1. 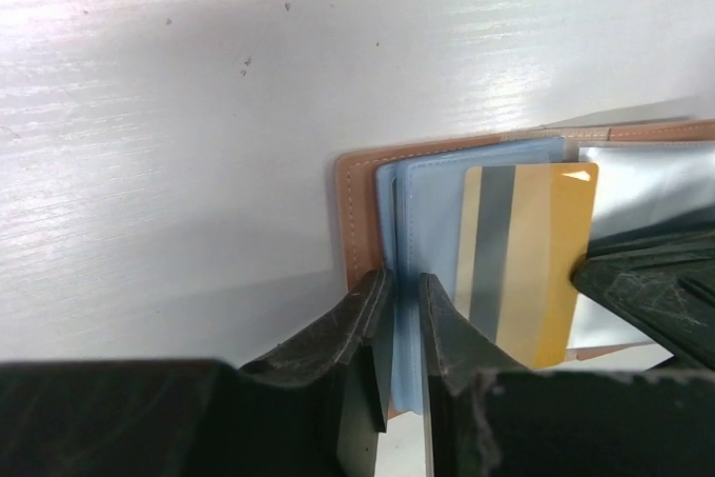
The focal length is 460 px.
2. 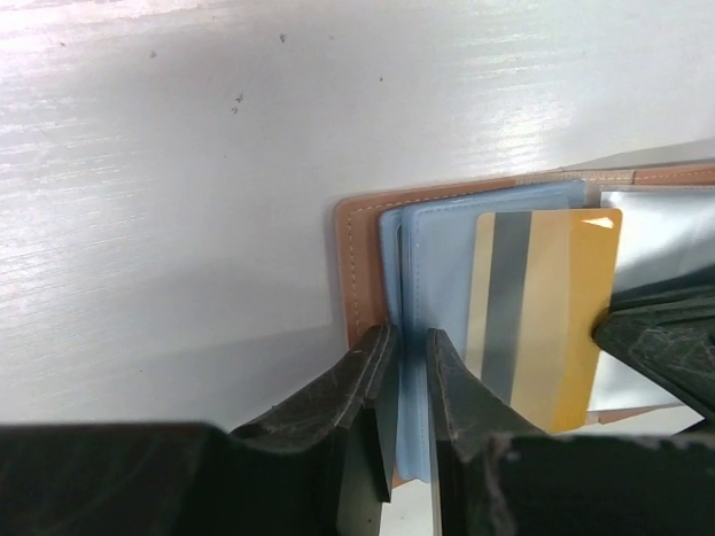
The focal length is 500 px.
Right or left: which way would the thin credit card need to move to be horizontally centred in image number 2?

left

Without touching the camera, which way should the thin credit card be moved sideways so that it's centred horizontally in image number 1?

left

